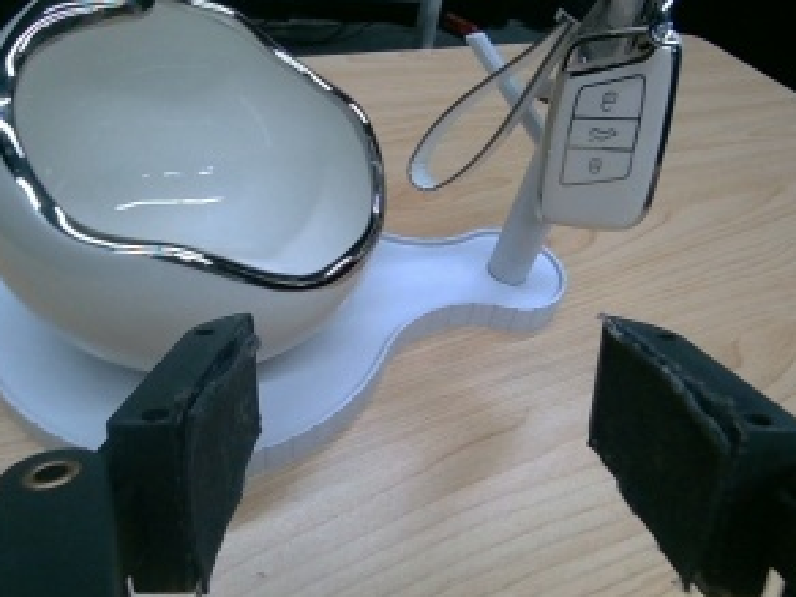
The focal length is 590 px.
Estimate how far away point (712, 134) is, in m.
0.455
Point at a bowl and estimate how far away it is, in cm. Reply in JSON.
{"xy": [173, 159], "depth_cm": 24.3}
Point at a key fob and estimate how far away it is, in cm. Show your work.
Location: (614, 99)
Edges: (549, 115), (667, 135)
Span in the image = sqrt((667 - 549)^2 + (135 - 115)^2) = 120 px
True span: about 3.9 cm
Distance from the camera = focal length * true span / span in the image = 590 * 3.9 / 120 = 19.2 cm
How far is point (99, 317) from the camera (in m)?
0.169
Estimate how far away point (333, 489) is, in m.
0.216
